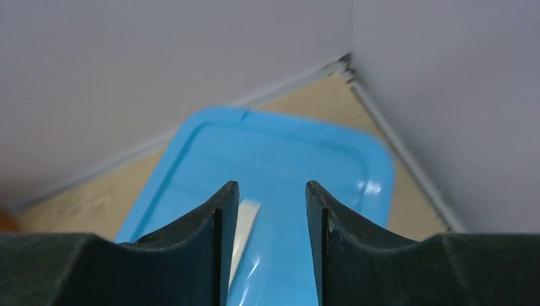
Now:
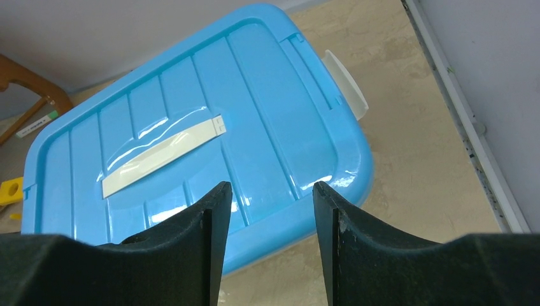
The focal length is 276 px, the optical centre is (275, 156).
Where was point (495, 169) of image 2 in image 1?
hidden
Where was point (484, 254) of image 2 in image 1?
on the gripper
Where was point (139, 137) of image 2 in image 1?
hidden
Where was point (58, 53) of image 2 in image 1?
[1, 174]
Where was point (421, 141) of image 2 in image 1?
[404, 224]
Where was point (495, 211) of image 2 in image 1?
hidden
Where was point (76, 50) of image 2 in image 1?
[24, 167]
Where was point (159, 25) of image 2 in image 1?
[121, 132]
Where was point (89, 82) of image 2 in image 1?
[39, 195]
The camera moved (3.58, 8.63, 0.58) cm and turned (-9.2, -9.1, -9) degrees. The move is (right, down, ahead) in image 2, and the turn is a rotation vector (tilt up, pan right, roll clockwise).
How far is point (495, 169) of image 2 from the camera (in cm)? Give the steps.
Same point in image 1: hidden, so can't triangulate
Depth ≈ 35.6 cm
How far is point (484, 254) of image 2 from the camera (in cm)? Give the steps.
Same point in image 1: it moves with the camera, so can't triangulate
Depth ≈ 3.3 cm
